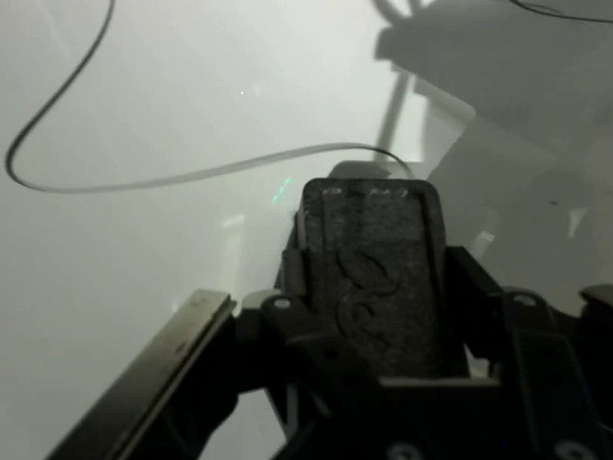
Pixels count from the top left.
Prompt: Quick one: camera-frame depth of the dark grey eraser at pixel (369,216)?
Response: 17 centimetres

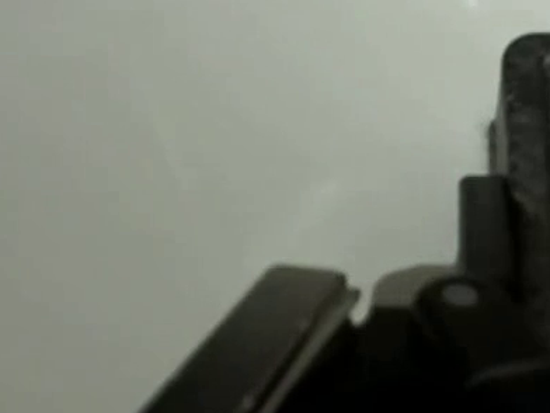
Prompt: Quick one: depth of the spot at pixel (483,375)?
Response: 10 centimetres

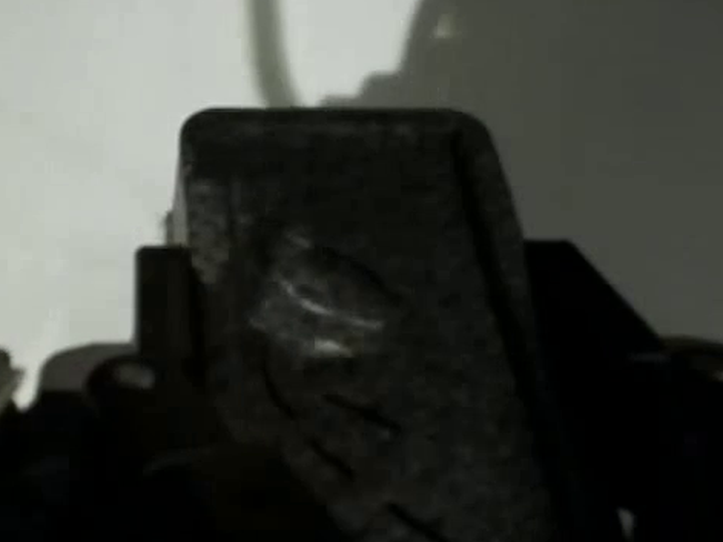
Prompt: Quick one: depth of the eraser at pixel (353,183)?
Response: 16 centimetres

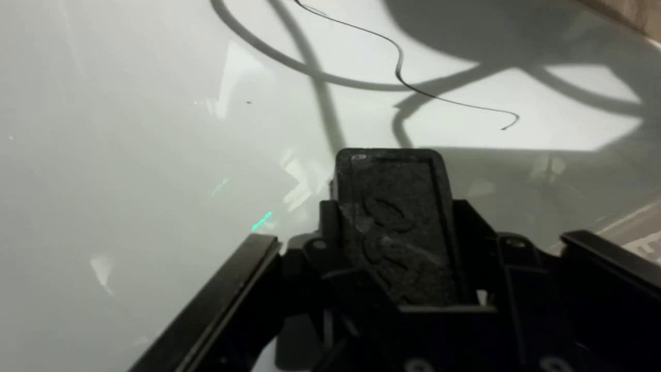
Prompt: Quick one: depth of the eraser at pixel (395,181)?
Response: 16 centimetres

